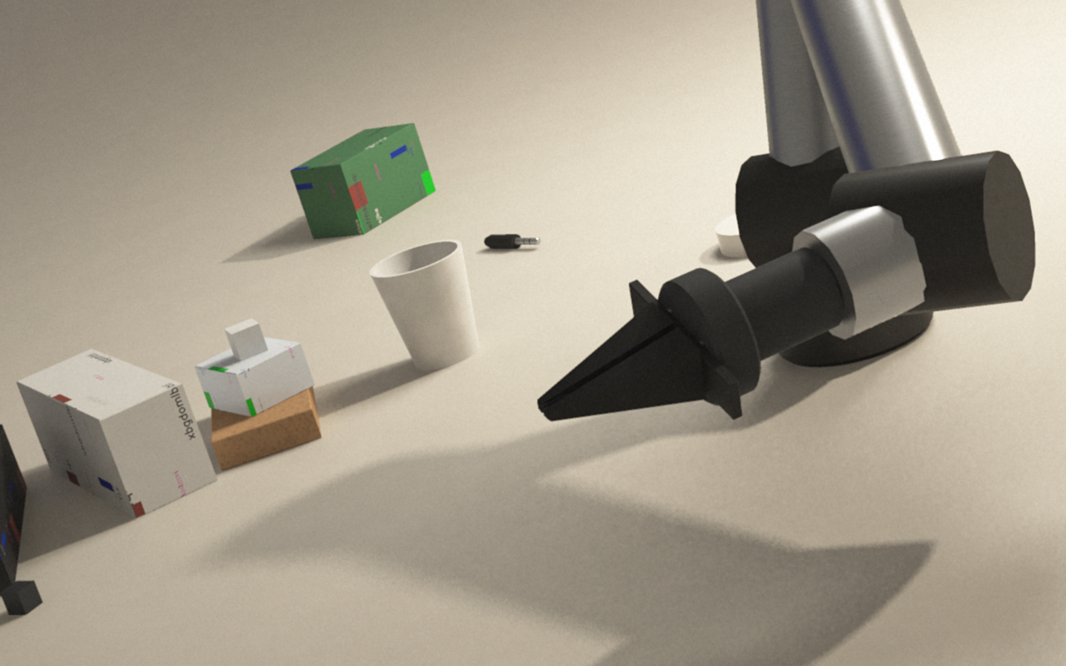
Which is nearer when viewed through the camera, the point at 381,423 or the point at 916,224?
the point at 916,224

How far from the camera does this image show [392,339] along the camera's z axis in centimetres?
187.9

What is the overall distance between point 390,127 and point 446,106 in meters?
0.42

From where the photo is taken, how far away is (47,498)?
5.751 feet

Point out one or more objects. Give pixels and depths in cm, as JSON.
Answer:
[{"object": "block", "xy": [21, 598], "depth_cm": 152.3}, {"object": "plug", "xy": [509, 241], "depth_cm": 202.5}]

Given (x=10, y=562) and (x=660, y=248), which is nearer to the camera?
(x=10, y=562)

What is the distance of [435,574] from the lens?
138.2 centimetres

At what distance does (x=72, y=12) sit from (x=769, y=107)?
3653mm

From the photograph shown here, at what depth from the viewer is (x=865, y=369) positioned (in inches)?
58.72

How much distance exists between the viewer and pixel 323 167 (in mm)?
2242

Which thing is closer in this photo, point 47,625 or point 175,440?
point 47,625

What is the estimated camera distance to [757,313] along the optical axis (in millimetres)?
1194

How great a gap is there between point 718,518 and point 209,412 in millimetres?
626

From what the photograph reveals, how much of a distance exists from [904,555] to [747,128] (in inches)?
40.44

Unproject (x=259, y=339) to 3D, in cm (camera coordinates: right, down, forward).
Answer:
(-20.7, 0.5, 172.7)

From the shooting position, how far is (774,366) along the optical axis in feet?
5.08

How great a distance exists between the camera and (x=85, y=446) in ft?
5.53

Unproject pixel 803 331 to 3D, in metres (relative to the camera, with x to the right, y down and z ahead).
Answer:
(0.143, -0.001, 1.208)
